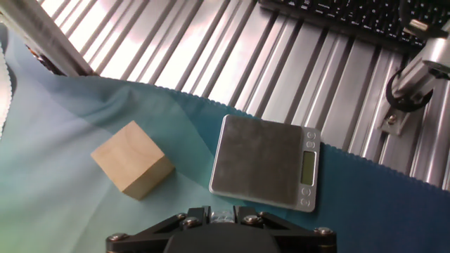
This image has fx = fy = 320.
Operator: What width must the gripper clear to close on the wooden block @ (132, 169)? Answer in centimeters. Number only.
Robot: 5.9
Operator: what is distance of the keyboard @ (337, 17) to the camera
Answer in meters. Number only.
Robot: 0.457
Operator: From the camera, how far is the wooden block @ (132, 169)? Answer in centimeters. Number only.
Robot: 34.5
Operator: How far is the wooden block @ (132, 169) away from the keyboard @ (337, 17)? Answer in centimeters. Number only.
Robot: 34.8
